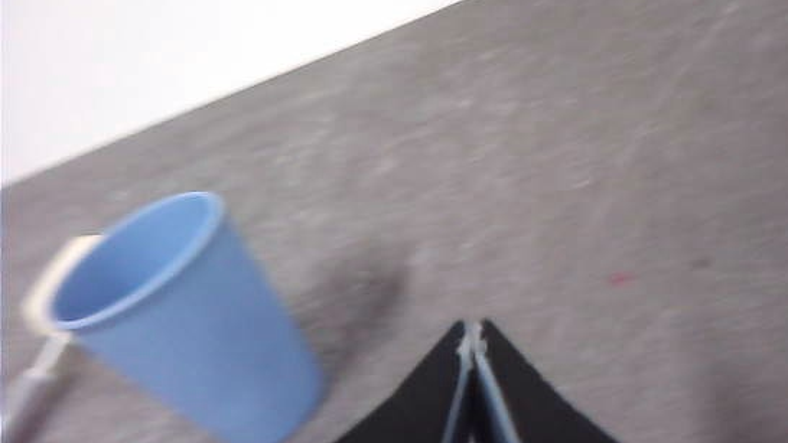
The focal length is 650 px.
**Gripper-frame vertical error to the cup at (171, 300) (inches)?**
Down: 2.0 inches.

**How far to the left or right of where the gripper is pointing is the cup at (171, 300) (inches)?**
Left: 4.5 inches.

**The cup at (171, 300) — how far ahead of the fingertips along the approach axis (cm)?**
Around 10.6 centimetres.

